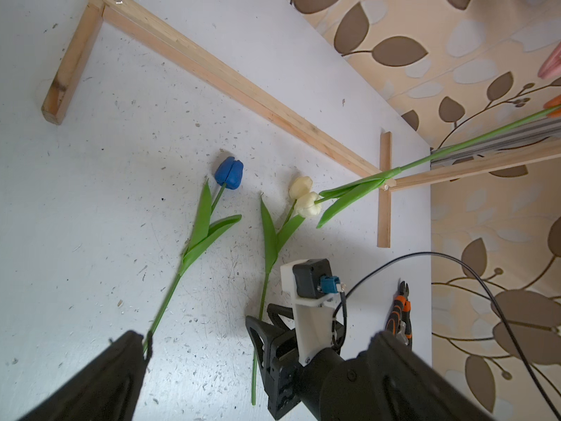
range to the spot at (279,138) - 412 mm
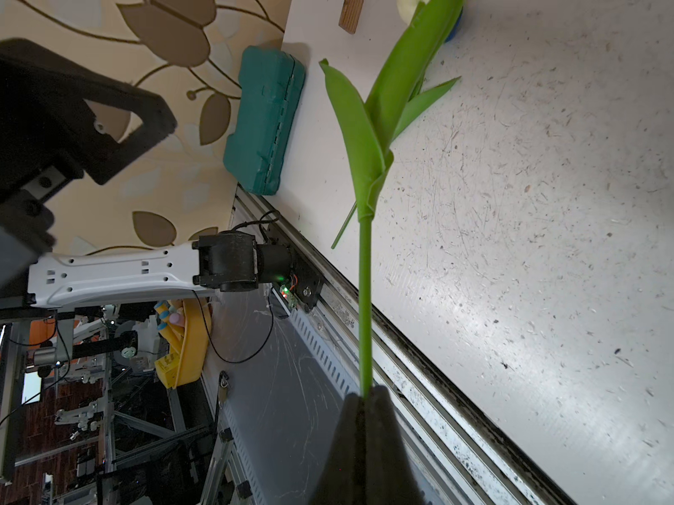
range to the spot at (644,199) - 177 mm
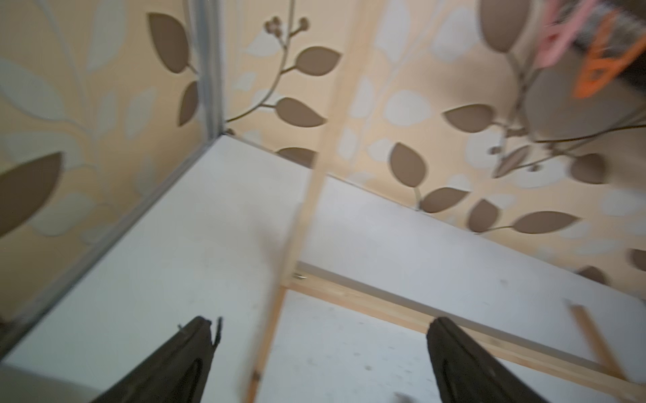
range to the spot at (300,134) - 516 mm
